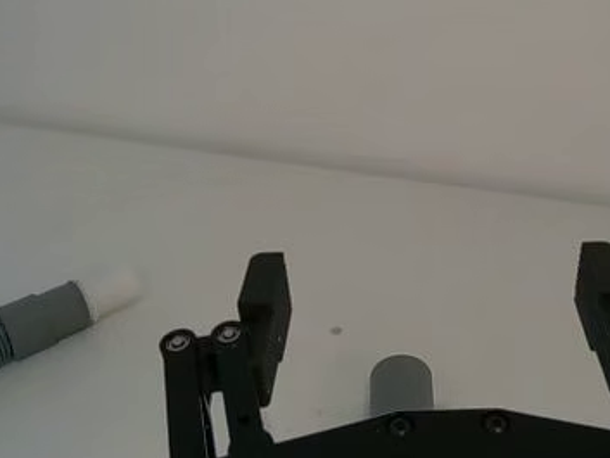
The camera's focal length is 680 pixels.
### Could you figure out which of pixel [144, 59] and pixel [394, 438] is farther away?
My answer is pixel [144, 59].

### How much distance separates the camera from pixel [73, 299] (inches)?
That's 14.1 inches.

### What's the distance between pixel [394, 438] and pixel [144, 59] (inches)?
About 17.3 inches.

